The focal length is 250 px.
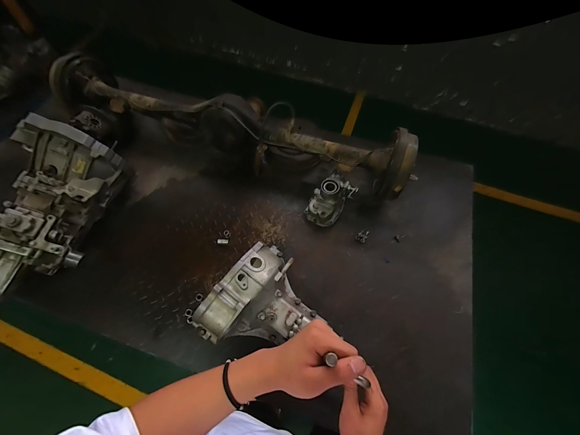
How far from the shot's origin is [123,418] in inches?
13.01

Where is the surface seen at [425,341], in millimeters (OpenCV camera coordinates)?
(423, 388, 793)

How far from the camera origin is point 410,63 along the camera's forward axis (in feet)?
6.590

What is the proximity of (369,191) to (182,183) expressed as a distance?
78.3cm

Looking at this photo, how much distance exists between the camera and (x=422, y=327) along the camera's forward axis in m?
0.816

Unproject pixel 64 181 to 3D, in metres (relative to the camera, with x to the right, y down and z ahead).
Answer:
(-0.704, -0.114, 0.792)

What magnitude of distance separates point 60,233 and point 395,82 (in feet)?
7.860

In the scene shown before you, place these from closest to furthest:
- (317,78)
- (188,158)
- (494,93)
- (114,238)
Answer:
(114,238)
(188,158)
(494,93)
(317,78)

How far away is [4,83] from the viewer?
1099mm

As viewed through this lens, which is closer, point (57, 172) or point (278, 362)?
point (278, 362)

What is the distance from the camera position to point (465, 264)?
2.982 ft

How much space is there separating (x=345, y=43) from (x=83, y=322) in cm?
246.4

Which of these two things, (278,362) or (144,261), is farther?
(144,261)

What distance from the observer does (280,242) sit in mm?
951

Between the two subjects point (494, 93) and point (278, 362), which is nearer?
point (278, 362)

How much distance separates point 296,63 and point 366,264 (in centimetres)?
217.5

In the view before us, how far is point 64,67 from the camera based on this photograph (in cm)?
93.8

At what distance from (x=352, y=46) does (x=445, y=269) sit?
1979mm

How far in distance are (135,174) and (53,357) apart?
116.2 cm

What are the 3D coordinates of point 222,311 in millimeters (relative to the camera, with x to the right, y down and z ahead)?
(-155, 215, 582)

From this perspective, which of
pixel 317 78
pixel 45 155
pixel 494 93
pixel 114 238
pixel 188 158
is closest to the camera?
pixel 45 155

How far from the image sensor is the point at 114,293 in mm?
848

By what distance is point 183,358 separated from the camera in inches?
31.27
